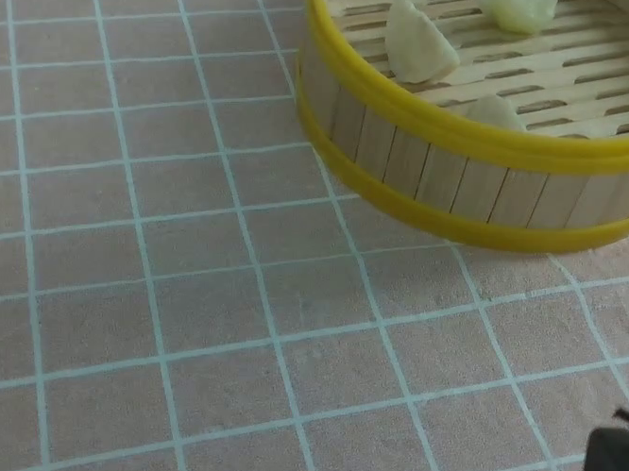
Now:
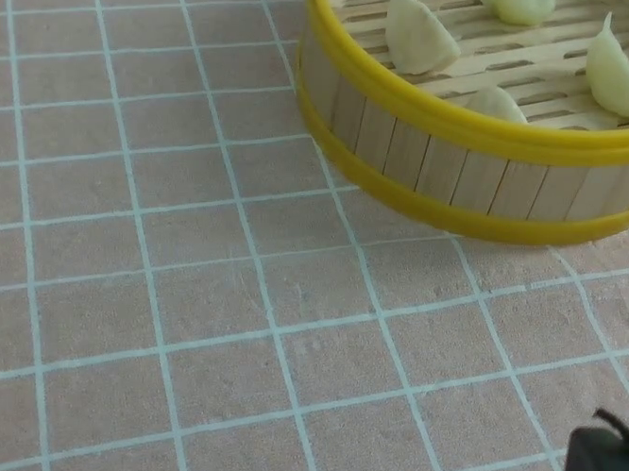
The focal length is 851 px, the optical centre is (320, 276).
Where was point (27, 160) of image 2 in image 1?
[28, 170]
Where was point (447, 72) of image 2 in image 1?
[446, 80]
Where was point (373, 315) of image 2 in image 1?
[374, 324]
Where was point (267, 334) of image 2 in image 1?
[268, 343]
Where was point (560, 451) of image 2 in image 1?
[562, 458]
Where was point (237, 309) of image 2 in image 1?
[238, 317]
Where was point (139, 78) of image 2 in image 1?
[140, 87]
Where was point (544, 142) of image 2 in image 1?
[543, 149]
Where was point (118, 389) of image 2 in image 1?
[119, 398]
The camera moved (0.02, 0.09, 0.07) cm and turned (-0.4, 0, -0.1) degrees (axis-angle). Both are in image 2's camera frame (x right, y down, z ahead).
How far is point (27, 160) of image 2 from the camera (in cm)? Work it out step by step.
Match in image 1: (28, 170)
Lens distortion: small
Without the rotation = (28, 170) rotated by (0.4, 0, 0.1) degrees = (28, 163)
Disparity in y = 163 - 160 = 3 px, too small to triangulate
Estimated depth ≈ 40.9 cm
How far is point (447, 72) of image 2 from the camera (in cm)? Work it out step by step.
Match in image 1: (446, 80)
Lens distortion: small
Without the rotation = (446, 80) rotated by (0.4, 0, 0.1) degrees = (447, 74)
Disparity in y = 74 - 72 = 2 px, too small to triangulate
Estimated depth ≈ 44.1 cm
